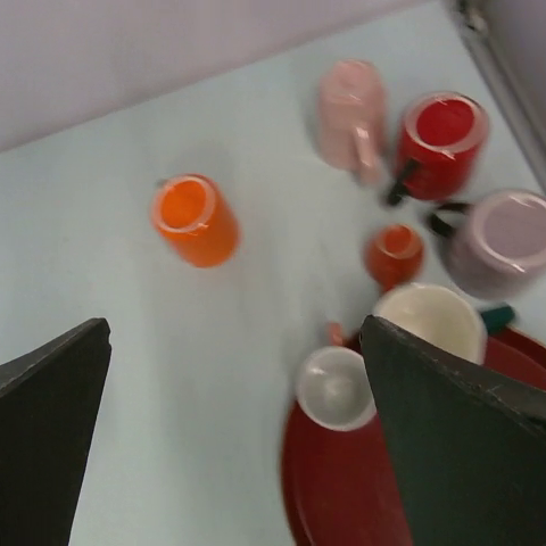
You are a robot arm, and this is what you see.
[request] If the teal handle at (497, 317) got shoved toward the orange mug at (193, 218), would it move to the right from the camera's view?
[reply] no
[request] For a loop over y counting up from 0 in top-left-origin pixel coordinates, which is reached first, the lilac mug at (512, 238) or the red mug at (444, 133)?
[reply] the red mug
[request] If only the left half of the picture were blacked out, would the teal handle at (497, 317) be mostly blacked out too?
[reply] no
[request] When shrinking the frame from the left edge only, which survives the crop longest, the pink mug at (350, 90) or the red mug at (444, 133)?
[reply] the red mug
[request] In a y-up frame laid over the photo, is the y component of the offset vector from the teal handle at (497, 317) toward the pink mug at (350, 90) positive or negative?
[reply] positive
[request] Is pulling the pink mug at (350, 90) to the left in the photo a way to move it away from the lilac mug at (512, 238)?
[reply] yes
